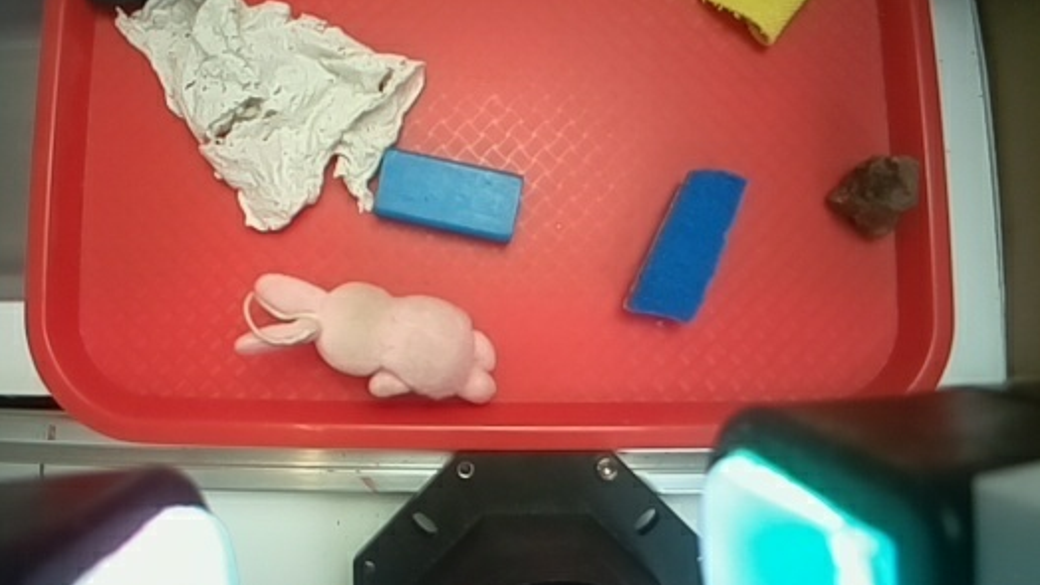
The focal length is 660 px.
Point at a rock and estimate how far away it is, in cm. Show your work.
Location: (876, 195)
Endpoints: (849, 224), (911, 157)
Span in pixels = sqrt((911 - 849)^2 + (224 - 157)^2) = 91 px
Real span: about 3.8 cm
Depth = focal length * real span / span in pixels = 660 * 3.8 / 91 = 27.6 cm
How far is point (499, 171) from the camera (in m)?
0.286
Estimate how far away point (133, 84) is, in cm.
29.6
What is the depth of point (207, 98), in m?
0.288
